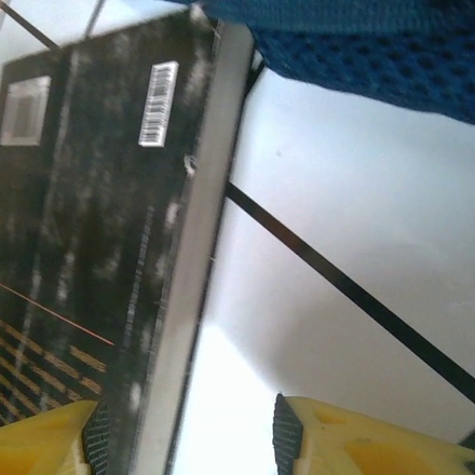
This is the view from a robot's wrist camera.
The alignment correction needed for the barcode at 163,76 in the tool frame is 1 centimetre left and 7 centimetres up.
Along the tool axis, the barcode at 163,76 sits beyond the tool tip by 8 centimetres.
